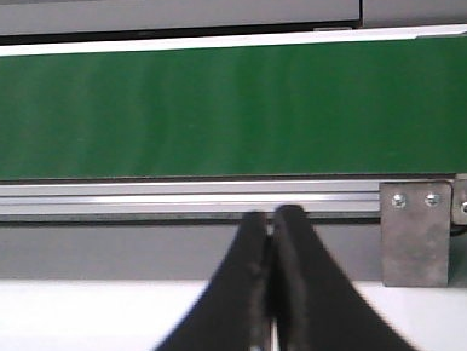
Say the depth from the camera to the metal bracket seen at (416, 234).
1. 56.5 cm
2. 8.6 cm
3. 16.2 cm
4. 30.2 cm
4
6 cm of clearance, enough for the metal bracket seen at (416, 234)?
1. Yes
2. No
1
